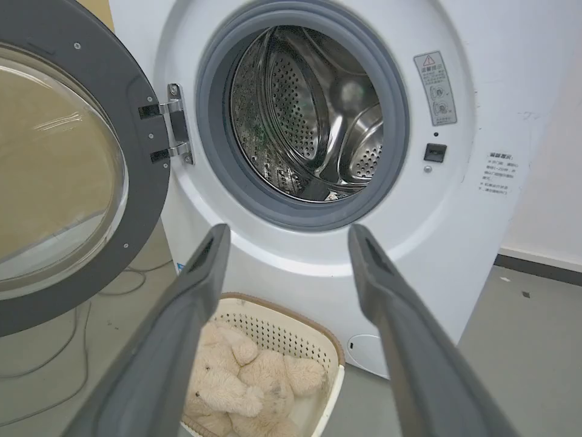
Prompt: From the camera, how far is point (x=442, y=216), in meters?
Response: Approx. 0.392 m.

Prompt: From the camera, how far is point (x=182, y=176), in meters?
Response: Approx. 0.576 m.

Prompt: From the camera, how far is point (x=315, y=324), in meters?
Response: Approx. 0.557 m.

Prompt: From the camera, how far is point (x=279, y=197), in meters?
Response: Approx. 0.582 m.

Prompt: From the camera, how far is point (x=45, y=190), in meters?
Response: Approx. 0.363 m.

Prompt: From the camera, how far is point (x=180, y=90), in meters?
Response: Approx. 0.491 m.

